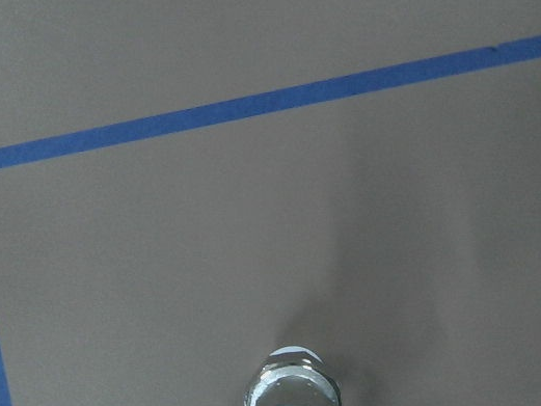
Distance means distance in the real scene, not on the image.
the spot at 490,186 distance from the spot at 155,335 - 17.9 centimeters
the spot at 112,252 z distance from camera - 24.0 centimeters
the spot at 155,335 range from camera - 24.0 centimeters
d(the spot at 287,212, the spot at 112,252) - 9.0 centimeters
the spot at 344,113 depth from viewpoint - 23.4 centimeters
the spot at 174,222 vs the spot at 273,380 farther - the spot at 174,222
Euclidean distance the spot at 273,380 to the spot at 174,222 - 8.9 centimeters
